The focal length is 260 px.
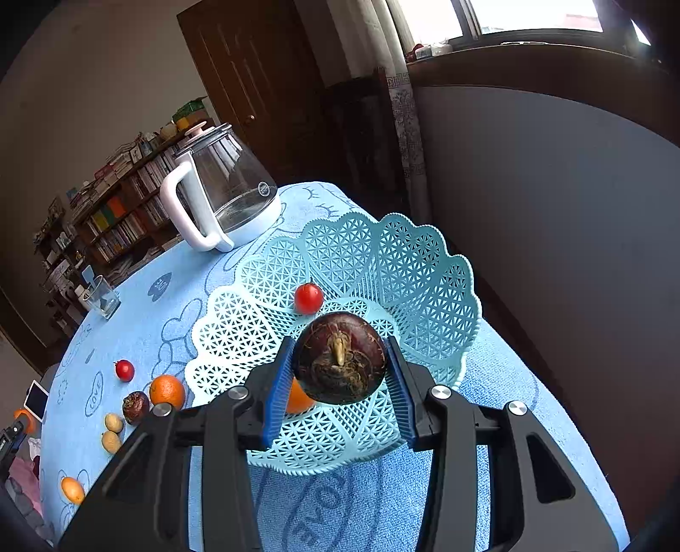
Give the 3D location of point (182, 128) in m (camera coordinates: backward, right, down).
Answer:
(-1.299, -1.021, -0.988)

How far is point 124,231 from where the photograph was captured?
1.667m

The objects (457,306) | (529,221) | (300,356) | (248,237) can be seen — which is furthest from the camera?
(529,221)

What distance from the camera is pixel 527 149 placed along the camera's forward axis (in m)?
0.432

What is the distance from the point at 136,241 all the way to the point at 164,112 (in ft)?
3.561

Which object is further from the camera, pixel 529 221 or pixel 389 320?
pixel 529 221

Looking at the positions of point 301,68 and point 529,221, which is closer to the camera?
point 529,221

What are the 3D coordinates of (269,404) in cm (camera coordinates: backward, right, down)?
(-7.4, -2.1, 4.0)

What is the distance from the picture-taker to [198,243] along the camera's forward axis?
333 mm

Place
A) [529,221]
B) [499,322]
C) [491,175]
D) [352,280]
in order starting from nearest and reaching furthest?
1. [352,280]
2. [529,221]
3. [491,175]
4. [499,322]

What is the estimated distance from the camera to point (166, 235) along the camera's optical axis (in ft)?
5.824

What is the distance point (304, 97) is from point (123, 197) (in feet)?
5.244

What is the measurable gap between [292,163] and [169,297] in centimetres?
170.8

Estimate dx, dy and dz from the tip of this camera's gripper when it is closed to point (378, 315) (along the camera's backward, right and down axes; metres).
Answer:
(-0.084, 0.033, -0.006)

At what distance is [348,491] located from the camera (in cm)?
11.9

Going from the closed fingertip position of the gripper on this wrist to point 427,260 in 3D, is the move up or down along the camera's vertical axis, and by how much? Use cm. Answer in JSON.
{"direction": "up", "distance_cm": 5.0}

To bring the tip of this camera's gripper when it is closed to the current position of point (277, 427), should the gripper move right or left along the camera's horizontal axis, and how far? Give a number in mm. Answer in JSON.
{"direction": "left", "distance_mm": 21}

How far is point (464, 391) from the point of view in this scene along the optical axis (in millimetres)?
141

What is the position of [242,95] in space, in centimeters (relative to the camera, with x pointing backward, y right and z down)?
(-141.4, -66.7, -128.3)

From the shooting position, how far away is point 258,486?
0.132m

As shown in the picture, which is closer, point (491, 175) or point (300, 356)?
point (300, 356)

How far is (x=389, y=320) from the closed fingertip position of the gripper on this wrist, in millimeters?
87

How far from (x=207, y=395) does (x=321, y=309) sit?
0.414ft

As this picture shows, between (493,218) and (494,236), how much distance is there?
6.2 centimetres

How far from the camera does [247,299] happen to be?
9.32 inches

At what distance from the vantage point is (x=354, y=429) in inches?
5.39

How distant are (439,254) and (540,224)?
0.540m
